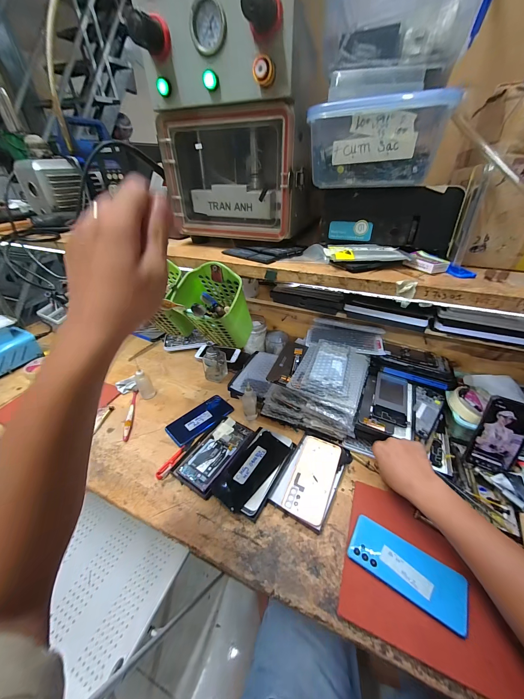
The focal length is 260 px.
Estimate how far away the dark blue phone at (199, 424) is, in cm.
63.6
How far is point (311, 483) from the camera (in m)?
0.496
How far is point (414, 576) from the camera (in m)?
0.376
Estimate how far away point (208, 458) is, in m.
0.541
